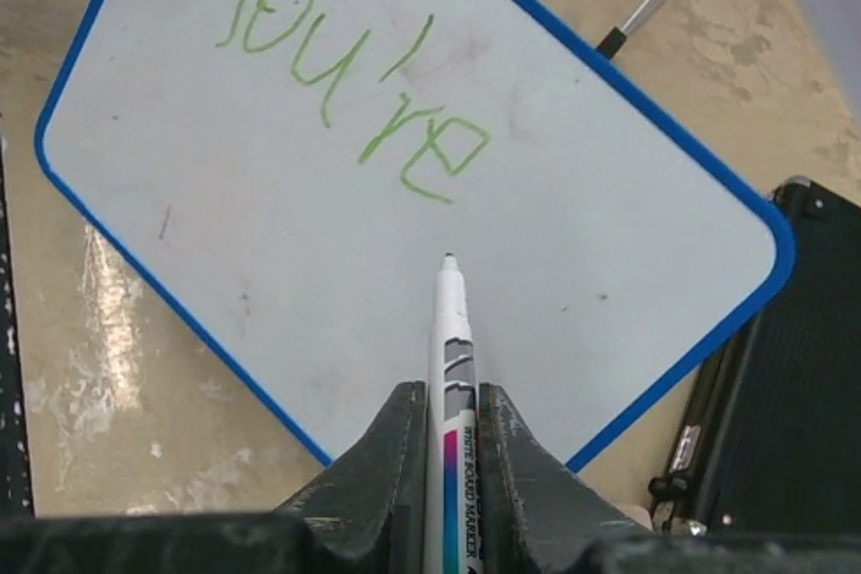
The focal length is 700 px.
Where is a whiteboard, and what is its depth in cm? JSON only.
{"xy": [606, 263], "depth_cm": 24.7}
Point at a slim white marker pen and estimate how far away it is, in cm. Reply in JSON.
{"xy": [451, 351], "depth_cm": 14.8}
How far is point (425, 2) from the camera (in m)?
0.25
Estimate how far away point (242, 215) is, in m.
0.30
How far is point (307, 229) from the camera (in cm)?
28.7
